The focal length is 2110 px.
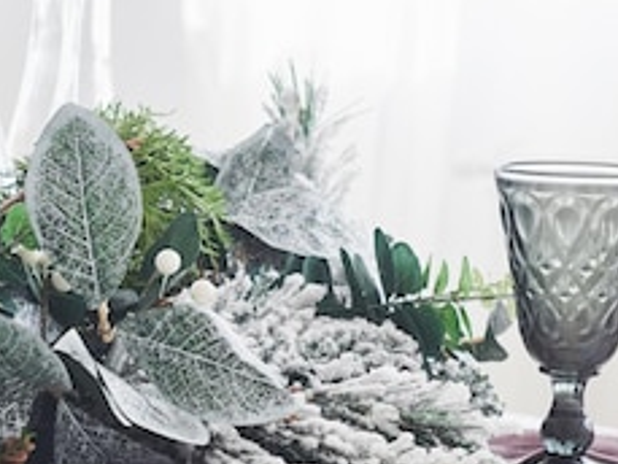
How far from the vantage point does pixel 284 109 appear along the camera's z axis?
4.55 feet

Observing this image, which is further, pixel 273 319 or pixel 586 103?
pixel 586 103

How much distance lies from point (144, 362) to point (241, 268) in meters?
0.16

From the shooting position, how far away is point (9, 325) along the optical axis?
1071 mm

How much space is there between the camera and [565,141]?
307 cm

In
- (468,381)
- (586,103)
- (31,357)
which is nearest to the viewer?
(31,357)

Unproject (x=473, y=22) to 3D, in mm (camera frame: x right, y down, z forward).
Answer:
(244, -310, 3157)

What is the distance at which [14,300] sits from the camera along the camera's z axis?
1158 mm

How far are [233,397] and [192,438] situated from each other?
34 mm

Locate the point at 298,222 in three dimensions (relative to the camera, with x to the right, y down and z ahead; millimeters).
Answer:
(-7, -6, 1320)

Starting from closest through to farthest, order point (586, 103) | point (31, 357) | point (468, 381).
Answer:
point (31, 357) < point (468, 381) < point (586, 103)

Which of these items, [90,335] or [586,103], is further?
[586,103]

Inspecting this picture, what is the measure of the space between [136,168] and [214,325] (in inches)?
5.4

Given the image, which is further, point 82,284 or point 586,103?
point 586,103

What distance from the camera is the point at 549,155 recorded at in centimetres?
307

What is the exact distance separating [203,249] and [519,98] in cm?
187

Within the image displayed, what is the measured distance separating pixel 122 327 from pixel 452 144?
2071 mm

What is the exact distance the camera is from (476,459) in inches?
47.4

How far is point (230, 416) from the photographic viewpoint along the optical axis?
1131 mm

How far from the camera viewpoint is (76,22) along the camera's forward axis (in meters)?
1.39

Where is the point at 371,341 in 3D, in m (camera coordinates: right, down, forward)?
(0.04, 0.06, 1.26)

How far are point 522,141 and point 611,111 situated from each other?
16 centimetres

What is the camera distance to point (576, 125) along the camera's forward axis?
3055 mm
